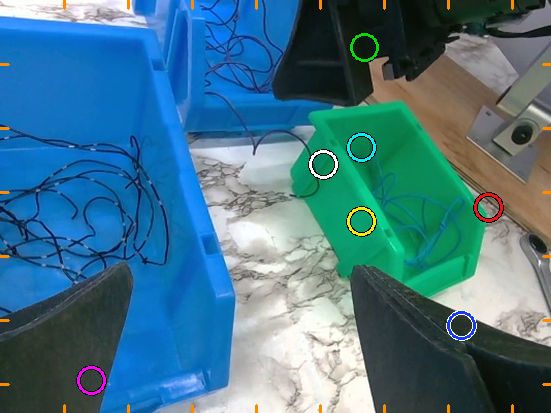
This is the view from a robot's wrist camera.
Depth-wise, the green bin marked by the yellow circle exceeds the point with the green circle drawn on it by 0.111 m.
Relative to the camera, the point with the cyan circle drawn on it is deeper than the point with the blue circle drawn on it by 0.352 m.
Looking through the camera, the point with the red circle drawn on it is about 0.506 m away.
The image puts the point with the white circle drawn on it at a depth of 0.356 m.
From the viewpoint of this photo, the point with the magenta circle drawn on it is 0.107 m away.
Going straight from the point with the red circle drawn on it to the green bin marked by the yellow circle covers 0.255 m.
